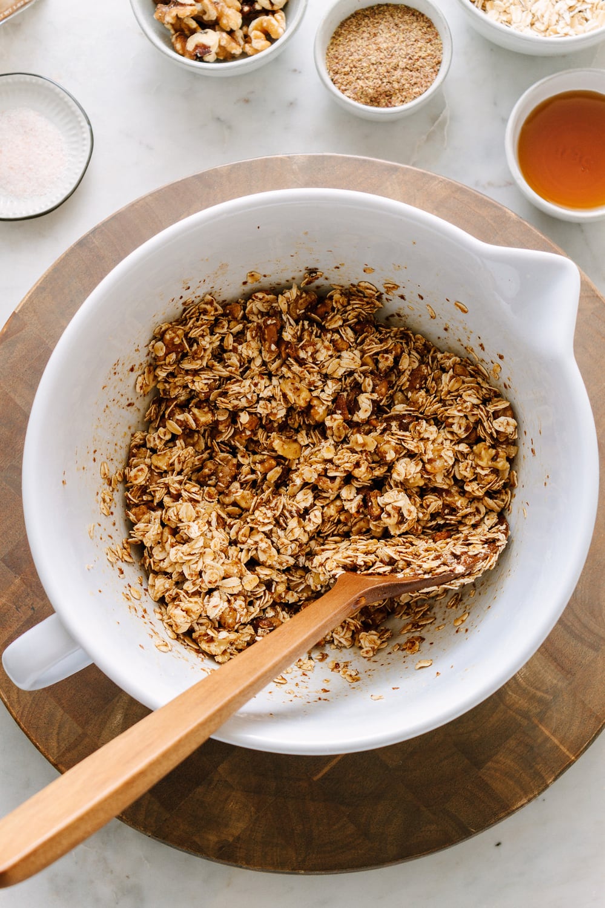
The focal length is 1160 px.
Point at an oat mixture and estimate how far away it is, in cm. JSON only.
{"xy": [307, 463], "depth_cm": 55.0}
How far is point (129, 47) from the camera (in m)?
0.676
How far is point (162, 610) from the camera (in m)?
0.536
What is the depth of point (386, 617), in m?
0.555
